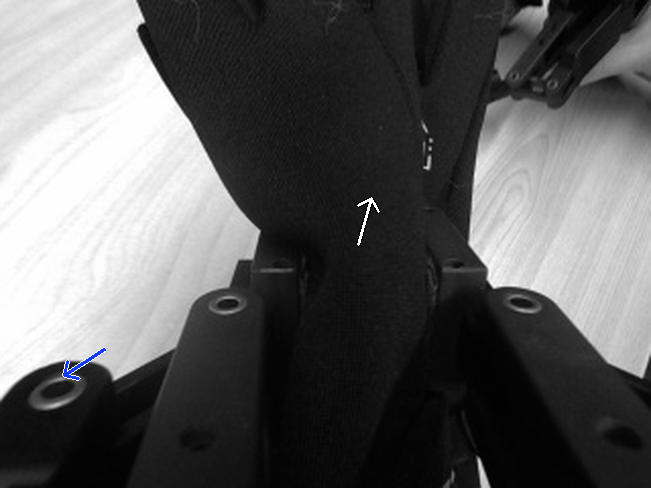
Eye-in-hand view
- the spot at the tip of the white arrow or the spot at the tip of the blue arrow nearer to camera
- the spot at the tip of the blue arrow
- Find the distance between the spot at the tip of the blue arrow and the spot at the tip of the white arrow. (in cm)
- 5.7 cm or so.
